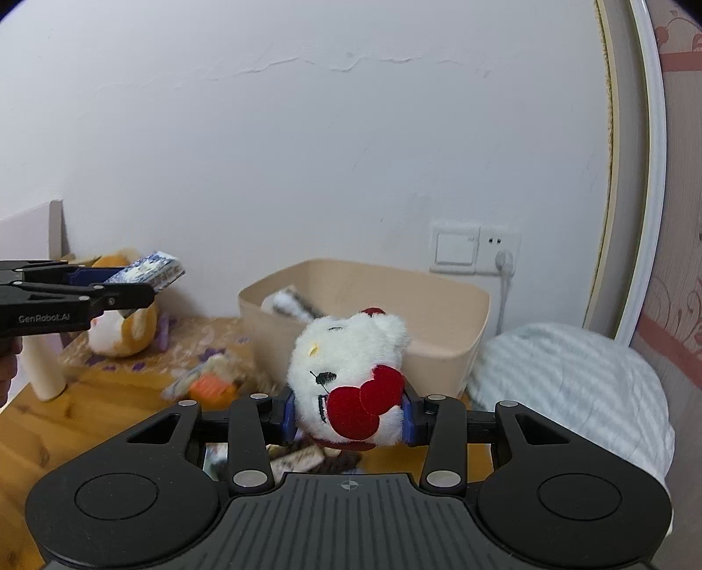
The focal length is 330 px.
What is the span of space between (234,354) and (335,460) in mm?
283

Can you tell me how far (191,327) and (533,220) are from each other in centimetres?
67.5

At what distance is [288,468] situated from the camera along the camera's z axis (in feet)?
0.847

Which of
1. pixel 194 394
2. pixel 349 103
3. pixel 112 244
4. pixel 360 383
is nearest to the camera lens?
pixel 360 383

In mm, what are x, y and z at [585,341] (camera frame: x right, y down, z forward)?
(352, 54, 398)

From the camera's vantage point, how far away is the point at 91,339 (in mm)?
414

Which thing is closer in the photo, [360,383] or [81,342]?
[360,383]

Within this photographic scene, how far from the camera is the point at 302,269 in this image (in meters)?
0.514

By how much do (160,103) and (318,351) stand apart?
593mm

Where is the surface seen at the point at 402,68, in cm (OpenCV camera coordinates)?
(8.3, -38.6, 42.3)

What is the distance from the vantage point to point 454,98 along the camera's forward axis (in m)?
0.443

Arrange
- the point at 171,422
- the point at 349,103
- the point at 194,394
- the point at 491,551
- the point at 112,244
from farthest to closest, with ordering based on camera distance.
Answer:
the point at 112,244
the point at 349,103
the point at 194,394
the point at 171,422
the point at 491,551

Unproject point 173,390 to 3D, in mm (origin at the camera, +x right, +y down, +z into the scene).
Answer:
(-237, 113, 380)

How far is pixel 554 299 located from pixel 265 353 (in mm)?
580

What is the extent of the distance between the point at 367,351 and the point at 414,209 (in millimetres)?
457

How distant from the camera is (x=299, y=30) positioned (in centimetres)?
39.0

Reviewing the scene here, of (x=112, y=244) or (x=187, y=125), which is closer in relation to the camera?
(x=187, y=125)

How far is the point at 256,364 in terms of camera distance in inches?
16.88

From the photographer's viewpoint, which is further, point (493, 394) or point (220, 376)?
point (493, 394)

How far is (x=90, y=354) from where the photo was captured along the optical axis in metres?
0.458

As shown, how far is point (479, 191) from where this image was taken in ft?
1.678

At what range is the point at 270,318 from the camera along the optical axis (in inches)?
13.91

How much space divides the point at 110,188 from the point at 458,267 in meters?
0.699
